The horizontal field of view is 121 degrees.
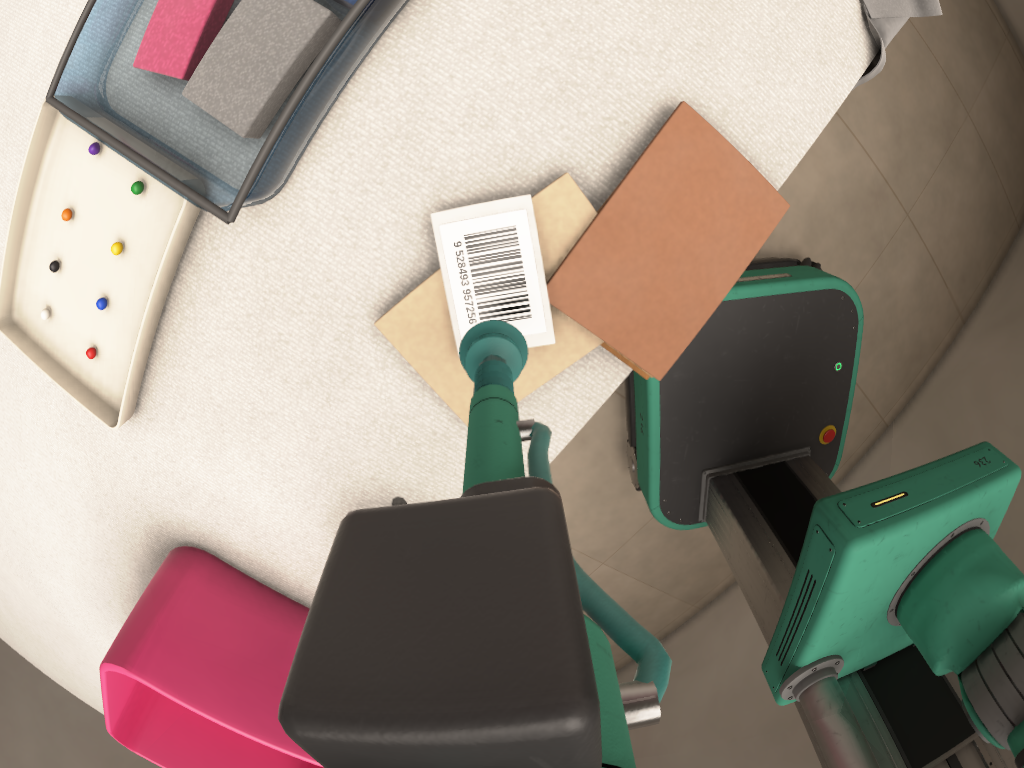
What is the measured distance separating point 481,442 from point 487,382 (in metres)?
0.047

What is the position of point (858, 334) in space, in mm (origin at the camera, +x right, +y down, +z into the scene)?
(709, -101, 817)

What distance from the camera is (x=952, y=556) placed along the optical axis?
342 millimetres

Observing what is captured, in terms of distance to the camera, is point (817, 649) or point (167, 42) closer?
point (167, 42)

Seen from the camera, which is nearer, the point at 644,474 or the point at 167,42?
the point at 167,42

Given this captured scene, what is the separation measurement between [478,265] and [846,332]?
877 millimetres

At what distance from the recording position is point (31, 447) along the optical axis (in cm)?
34.4

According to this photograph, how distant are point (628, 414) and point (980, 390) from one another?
44.32 inches

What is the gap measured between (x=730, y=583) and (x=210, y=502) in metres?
1.616

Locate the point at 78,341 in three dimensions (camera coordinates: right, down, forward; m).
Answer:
(-0.370, -0.036, 0.298)

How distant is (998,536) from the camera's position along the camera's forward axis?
0.735 meters

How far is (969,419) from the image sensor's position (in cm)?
96.2

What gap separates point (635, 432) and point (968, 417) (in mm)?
1053

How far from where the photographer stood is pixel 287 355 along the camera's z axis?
31.6 centimetres

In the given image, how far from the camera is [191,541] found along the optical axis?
0.391 m

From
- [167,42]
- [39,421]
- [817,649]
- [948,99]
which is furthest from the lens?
[948,99]

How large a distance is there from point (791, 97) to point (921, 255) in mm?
1240

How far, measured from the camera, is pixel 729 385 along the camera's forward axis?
0.854m

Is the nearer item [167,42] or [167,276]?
[167,42]

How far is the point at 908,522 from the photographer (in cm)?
34.5

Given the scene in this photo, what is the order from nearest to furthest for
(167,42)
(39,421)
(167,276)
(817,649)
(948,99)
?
(167,42)
(167,276)
(39,421)
(817,649)
(948,99)

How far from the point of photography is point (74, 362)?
1.001ft

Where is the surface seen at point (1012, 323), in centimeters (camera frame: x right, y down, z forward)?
(152.8, -18.5, 91.0)
